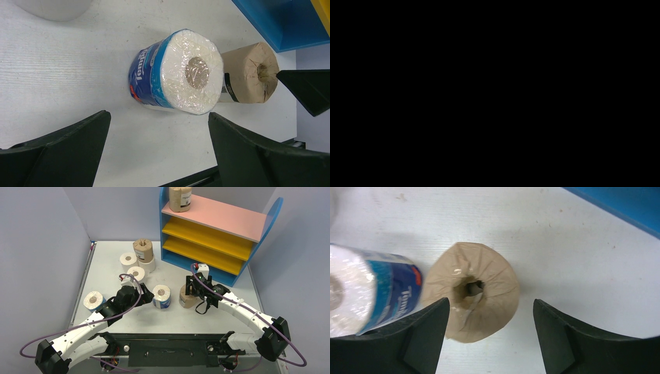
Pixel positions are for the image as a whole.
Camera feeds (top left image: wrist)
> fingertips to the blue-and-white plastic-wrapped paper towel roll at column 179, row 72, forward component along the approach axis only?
6.5cm ahead.
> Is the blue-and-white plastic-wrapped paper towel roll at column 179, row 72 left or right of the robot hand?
Right!
